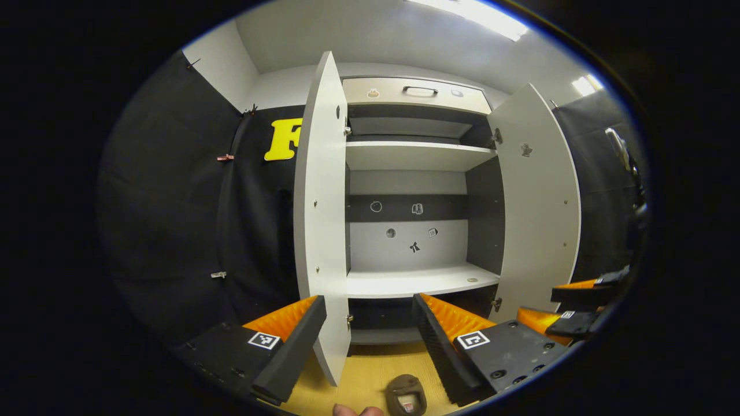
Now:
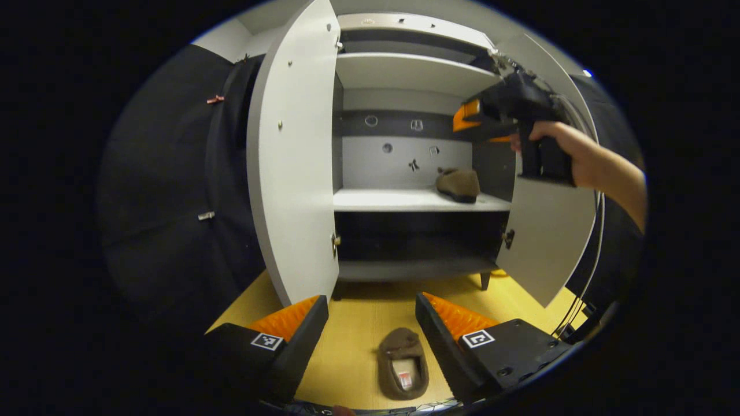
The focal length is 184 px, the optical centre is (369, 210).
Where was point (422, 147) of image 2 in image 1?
[422, 230]
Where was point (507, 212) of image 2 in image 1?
[496, 285]
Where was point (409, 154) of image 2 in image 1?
[410, 238]
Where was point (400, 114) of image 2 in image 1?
[402, 198]
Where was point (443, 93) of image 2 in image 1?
[441, 172]
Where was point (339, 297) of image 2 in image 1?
[350, 354]
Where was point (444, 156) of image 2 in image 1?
[442, 236]
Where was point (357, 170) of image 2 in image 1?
[364, 256]
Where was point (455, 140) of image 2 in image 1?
[451, 219]
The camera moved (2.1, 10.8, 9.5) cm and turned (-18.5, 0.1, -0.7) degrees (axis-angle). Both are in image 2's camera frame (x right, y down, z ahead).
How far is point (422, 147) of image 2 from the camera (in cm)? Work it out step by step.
In image 1: (422, 230)
Lens distortion: too large to triangulate
Depth ≈ 60.8 cm
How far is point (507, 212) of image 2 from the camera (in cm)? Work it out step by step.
In image 1: (496, 285)
Lens distortion: too large to triangulate
Depth ≈ 40.1 cm
